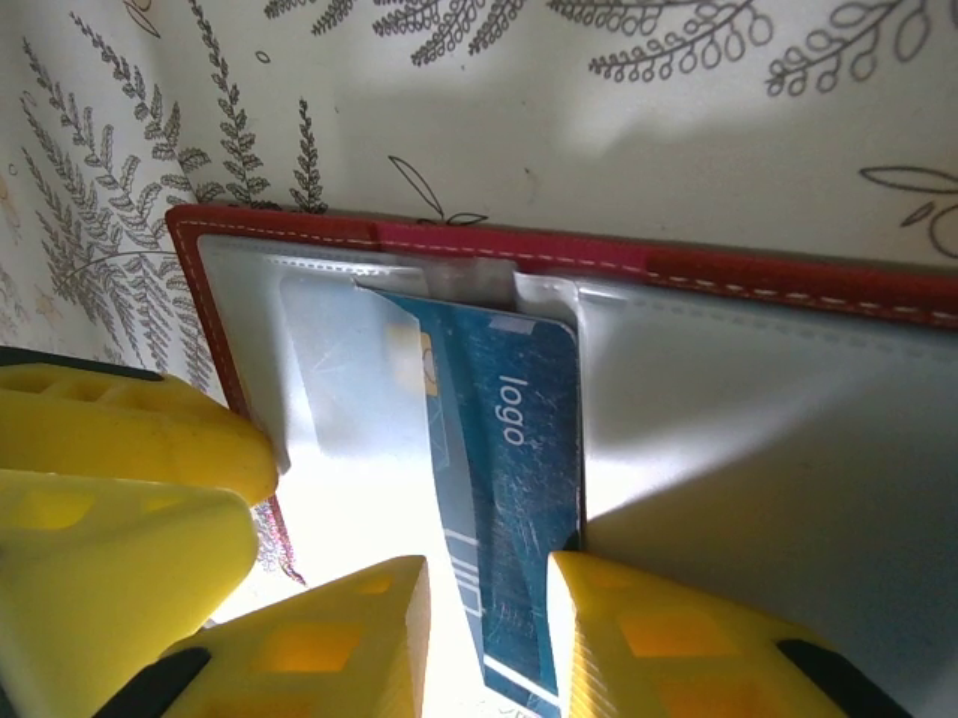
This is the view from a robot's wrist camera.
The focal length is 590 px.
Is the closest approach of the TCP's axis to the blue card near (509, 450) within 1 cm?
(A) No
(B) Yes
A
